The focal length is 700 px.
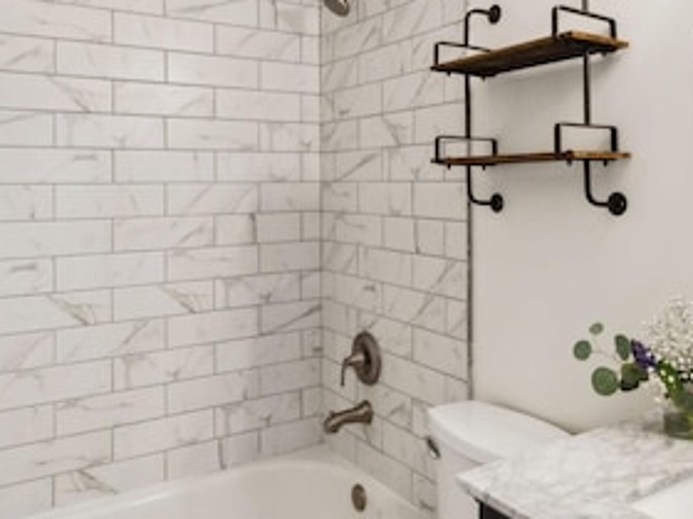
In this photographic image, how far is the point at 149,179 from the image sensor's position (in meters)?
2.38

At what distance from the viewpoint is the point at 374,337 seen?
2366mm

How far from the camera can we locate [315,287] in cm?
271

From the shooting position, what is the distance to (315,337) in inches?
107

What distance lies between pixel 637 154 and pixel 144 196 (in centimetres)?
160

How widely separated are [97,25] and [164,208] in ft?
2.04

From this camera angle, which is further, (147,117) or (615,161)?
(147,117)

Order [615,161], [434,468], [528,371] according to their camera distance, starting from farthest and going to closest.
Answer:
[434,468]
[528,371]
[615,161]

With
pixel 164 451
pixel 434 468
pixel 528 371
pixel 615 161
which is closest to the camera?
pixel 615 161

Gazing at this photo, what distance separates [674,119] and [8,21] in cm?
190

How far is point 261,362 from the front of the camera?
2620 mm

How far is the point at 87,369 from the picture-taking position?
2342mm

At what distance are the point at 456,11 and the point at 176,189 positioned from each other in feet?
3.69

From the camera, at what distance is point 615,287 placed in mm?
1491

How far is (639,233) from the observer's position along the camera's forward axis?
4.67 feet

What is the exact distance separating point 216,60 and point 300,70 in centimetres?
33

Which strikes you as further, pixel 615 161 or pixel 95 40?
pixel 95 40

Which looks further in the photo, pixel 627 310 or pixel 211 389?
pixel 211 389

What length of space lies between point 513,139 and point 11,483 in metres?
1.81

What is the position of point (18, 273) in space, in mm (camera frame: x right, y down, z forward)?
(-978, 29, 2227)

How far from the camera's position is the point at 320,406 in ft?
9.00

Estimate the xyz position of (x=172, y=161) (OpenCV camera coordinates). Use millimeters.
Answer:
(-579, -340, 2406)

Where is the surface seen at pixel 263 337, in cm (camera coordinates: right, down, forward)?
(-29, 27, 262)
